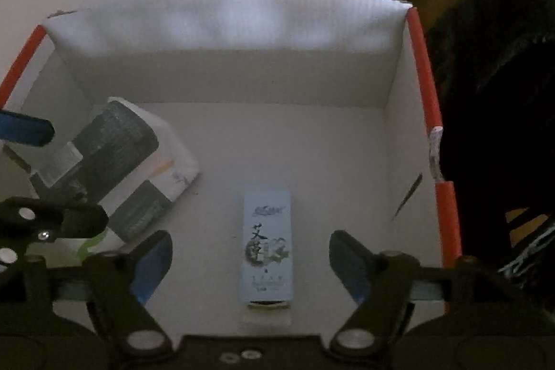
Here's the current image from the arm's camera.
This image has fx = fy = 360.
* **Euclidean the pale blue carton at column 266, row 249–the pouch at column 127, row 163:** 113mm
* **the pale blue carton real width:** 29mm
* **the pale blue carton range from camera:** 202mm
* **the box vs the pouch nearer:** the box
